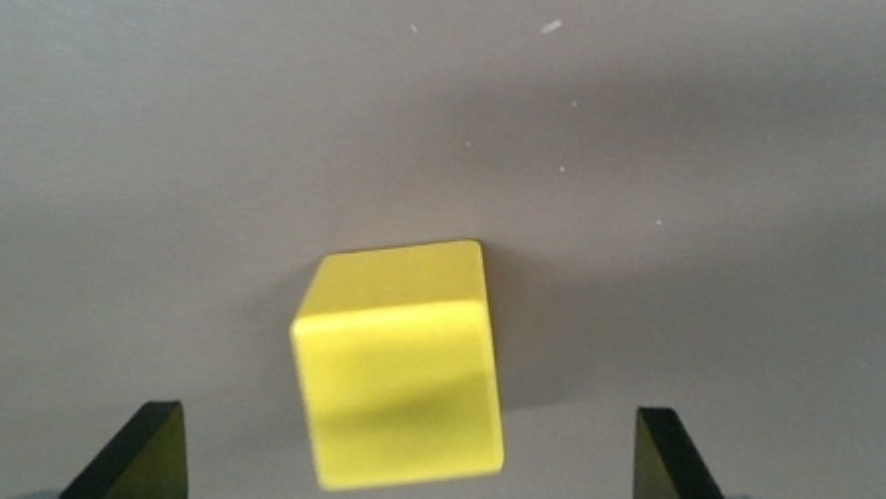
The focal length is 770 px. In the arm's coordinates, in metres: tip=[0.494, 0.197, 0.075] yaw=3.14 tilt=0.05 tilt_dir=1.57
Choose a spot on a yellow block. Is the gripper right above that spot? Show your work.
Yellow block: pixel (402, 361)
Where the gripper would land: (422, 374)
Gap right in the image ≈ -0.005 m
Gap up in the image ≈ 0.003 m
Image right, in the arm's axes = (cos(yaw), sin(yaw)) = (cos(3.14), sin(3.14)) = (-1.000, 0.002)
Image up, in the arm's axes = (-sin(yaw), cos(yaw)) = (-0.002, -1.000)
Move = gap right × image right + gap up × image up = -0.005 × (-1.000, 0.002) + 0.003 × (-0.002, -1.000) = (0.005, -0.003) m
New position = tip + move = (0.494, 0.197) + (0.005, -0.003) = (0.499, 0.194) m
Length of the move = √(0.005² + (-0.003)²) = 0.006 m
Lined up (within 0.02 m)? 0.006 < 0.02, so yes
